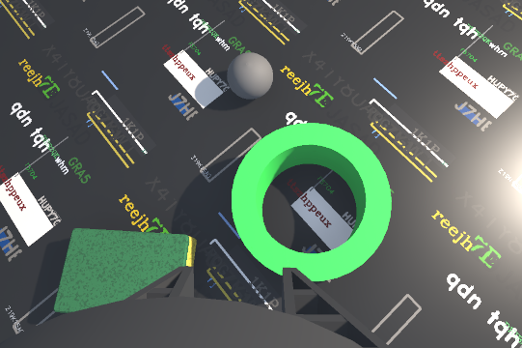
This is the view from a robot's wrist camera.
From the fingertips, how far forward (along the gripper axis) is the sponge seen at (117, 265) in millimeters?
Something like 151 millimeters.
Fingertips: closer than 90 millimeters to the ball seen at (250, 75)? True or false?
false
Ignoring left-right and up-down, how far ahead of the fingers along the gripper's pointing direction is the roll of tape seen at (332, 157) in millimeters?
174 millimeters or so.
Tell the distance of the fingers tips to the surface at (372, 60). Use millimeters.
About 281 millimeters from the surface at (372, 60).
